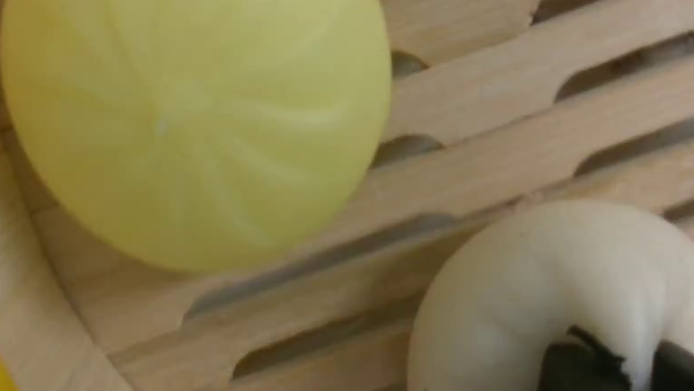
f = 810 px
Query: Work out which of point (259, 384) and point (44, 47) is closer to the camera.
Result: Looks like point (44, 47).
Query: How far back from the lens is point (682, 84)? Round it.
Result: It's roughly 0.15 m from the lens.
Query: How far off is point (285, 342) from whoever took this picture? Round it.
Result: 0.16 m.
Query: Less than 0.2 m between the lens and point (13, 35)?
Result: yes
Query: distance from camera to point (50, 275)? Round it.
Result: Somewhere near 0.14 m.
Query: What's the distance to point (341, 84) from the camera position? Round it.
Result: Somewhere near 0.11 m.
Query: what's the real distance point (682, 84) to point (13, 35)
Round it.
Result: Looks like 0.12 m.
